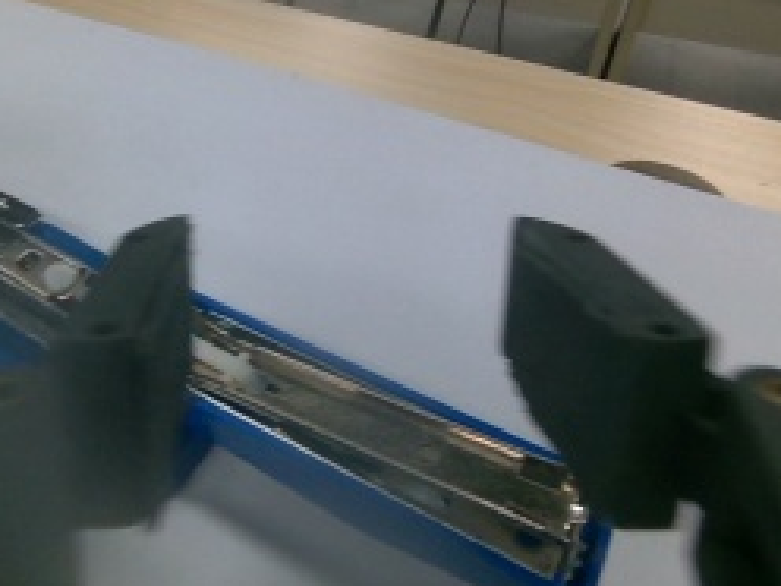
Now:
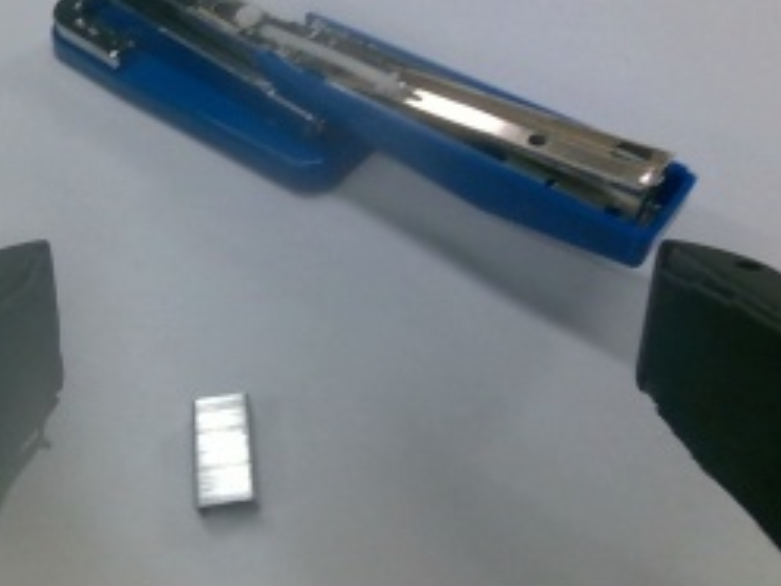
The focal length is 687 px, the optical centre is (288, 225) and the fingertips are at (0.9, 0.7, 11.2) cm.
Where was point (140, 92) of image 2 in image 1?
out of view
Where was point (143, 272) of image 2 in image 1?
out of view
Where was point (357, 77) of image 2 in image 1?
[197, 362]
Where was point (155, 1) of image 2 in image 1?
out of view
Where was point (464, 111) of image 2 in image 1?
[332, 412]
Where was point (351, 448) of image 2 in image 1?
out of view
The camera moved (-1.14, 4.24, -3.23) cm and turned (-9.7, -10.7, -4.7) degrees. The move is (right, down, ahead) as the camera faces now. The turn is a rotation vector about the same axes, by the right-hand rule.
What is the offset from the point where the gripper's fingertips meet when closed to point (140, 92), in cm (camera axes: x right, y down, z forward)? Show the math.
In image 1: out of view, so can't triangulate
Estimated depth ≈ 22.6 cm
Right of the camera = (x - centre x) * depth / focal length = (140 - 288) * 22.6 / 687 = -4.9 cm
Down from the camera = (y - centre y) * depth / focal length = (92 - 225) * 22.6 / 687 = -4.4 cm
Offset = (right, down, depth) - fingertips = (-4.9, -4.4, 22.6) - (0.9, 0.7, 11.2) = (-5.8, -5.1, 11.4) cm
Between the fingers? no
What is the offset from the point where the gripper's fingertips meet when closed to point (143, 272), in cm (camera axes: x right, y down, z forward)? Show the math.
In image 1: out of view, so can't triangulate
Estimated depth ≈ 18.8 cm
Right of the camera = (x - centre x) * depth / focal length = (143 - 288) * 18.8 / 687 = -4.0 cm
Down from the camera = (y - centre y) * depth / focal length = (272 - 225) * 18.8 / 687 = 1.3 cm
Offset = (right, down, depth) - fingertips = (-4.0, 1.3, 18.8) - (0.9, 0.7, 11.2) = (-4.9, 0.6, 7.6) cm
Between the fingers? no
